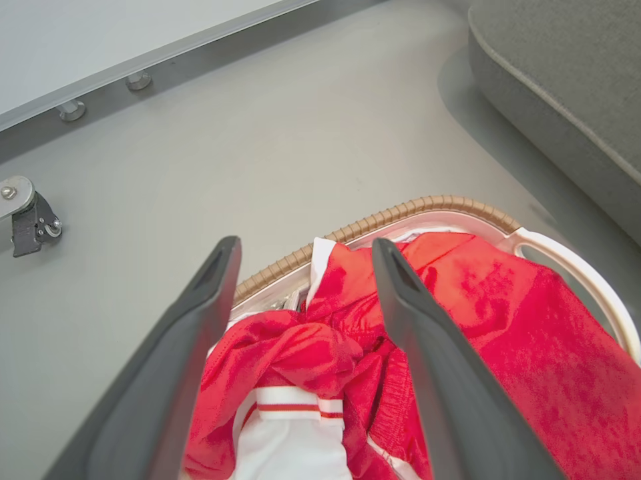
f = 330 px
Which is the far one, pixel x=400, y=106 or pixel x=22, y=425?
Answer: pixel x=400, y=106
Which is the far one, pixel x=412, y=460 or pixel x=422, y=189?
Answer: pixel x=422, y=189
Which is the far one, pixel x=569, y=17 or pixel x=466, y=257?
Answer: pixel x=569, y=17
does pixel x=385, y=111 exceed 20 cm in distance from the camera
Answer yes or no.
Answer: Yes.
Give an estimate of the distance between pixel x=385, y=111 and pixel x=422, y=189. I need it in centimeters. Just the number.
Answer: 13.8
